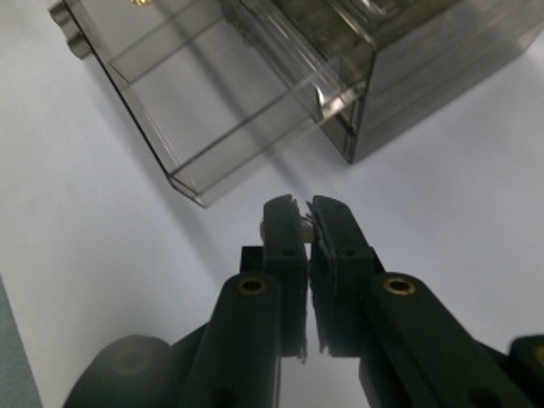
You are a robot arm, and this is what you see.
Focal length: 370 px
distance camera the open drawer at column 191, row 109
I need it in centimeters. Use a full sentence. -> The distance between the camera and the open drawer at column 191, row 109 comes out to 24.9 centimetres.
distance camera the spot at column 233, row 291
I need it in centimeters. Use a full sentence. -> The distance between the camera and the spot at column 233, row 291 comes out to 7.0 centimetres.
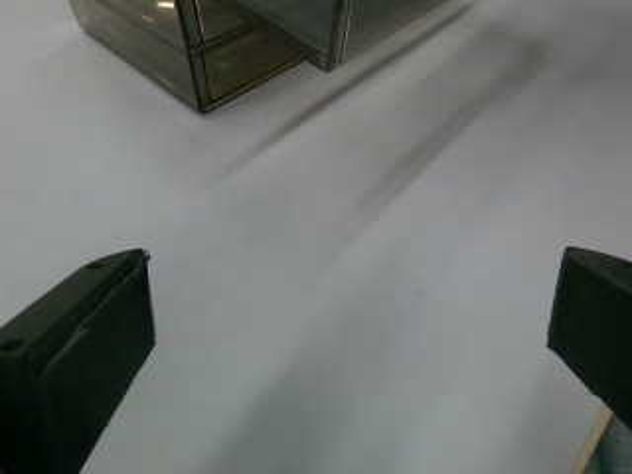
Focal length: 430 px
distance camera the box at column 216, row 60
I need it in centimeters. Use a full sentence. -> The distance between the camera and the box at column 216, row 60 comes out to 22.0 centimetres.
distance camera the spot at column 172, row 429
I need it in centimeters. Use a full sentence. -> The distance between the camera and the spot at column 172, row 429 comes out to 14.1 centimetres.
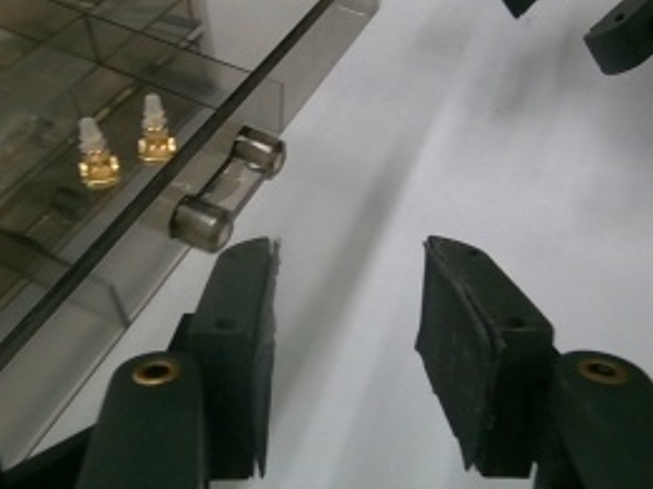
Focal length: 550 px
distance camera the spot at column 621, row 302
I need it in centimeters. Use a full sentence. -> The distance between the camera and the spot at column 621, row 302 comes out to 20.6 centimetres.
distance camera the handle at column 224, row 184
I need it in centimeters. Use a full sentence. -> The distance between the camera and the handle at column 224, row 184 comes out to 12.1 centimetres.
